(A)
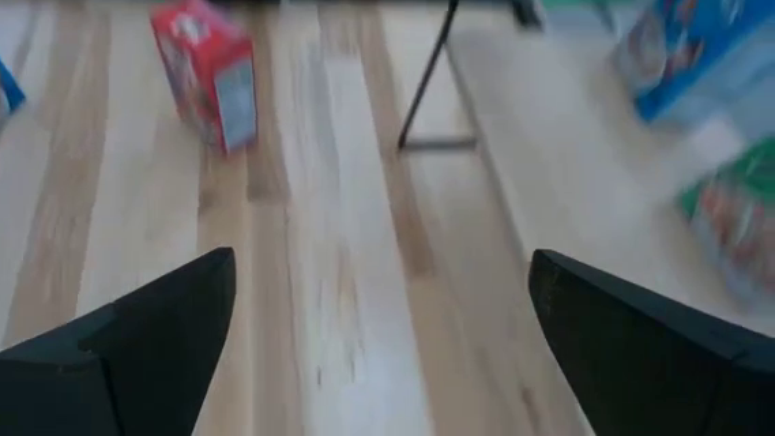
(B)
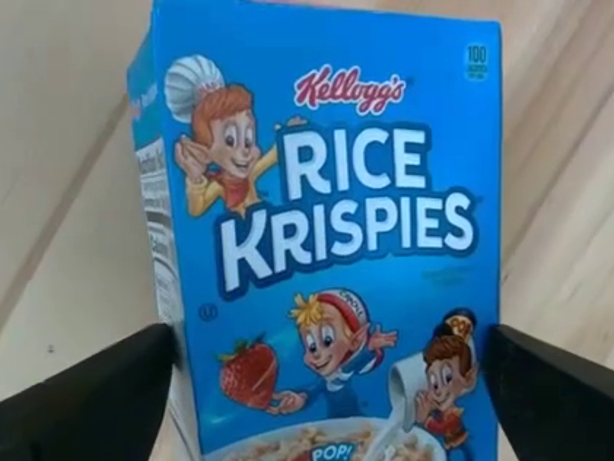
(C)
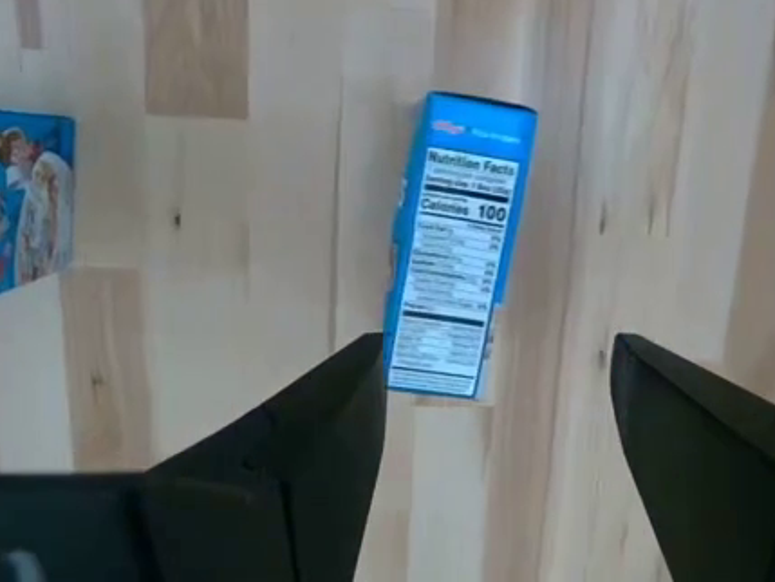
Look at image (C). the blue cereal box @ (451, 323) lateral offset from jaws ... Left: 10 millimeters
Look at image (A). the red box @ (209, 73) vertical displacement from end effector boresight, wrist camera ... Up: 24 millimeters
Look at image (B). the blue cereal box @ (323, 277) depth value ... 91 millimeters
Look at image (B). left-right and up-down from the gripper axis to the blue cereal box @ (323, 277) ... Left: 3 millimeters, up: 21 millimeters
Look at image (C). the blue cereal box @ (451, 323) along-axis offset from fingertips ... 122 millimeters
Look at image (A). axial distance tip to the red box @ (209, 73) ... 244 millimeters
